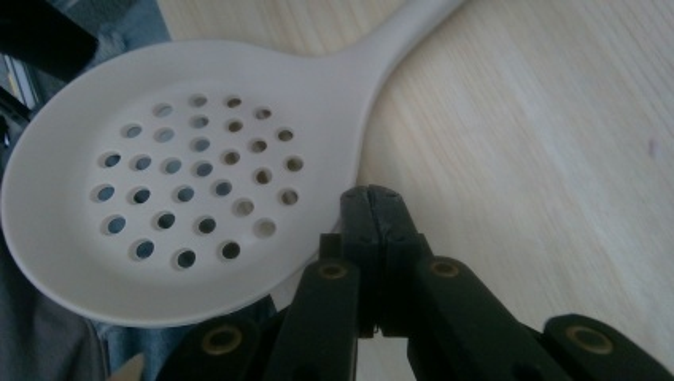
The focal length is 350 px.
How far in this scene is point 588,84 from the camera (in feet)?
0.37

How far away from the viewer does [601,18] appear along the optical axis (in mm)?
112

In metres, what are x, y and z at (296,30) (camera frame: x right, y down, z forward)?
(-0.015, -0.061, 0.132)

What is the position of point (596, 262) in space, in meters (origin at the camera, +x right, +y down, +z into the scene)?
(0.084, 0.023, 0.110)

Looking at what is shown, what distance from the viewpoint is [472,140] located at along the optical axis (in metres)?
0.12

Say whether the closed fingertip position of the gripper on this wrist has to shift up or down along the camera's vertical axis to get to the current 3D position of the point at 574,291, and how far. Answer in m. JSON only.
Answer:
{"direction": "down", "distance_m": 0.026}

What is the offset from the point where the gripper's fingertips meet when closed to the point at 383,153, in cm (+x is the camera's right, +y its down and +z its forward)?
(0.7, -1.9, 0.1)

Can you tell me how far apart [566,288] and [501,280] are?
0.02 metres

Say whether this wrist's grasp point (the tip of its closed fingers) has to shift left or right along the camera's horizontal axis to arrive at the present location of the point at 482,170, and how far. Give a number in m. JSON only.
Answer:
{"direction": "right", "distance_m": 0.042}

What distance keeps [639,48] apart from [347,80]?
93 millimetres

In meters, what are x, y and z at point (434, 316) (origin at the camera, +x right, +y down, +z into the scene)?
(0.017, 0.022, 0.060)

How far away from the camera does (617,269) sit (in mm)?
109

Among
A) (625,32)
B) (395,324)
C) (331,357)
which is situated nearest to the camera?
(331,357)

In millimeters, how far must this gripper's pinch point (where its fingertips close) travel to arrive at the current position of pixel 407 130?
36

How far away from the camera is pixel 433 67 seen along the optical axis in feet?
0.41

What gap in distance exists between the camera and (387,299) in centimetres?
7.8

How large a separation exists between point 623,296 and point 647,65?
0.240 ft

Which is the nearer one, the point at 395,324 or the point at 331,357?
the point at 331,357

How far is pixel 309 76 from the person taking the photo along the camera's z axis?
0.393 feet

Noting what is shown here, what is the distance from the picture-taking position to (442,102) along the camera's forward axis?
12.3 centimetres

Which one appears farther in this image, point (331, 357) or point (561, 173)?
point (561, 173)

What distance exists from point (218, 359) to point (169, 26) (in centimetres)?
15.3

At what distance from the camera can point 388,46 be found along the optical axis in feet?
0.35

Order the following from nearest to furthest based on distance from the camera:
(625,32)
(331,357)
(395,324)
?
(331,357) < (395,324) < (625,32)

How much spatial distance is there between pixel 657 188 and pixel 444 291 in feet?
0.30

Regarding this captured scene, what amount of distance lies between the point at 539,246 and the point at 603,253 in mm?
18

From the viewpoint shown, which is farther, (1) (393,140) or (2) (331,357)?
(1) (393,140)
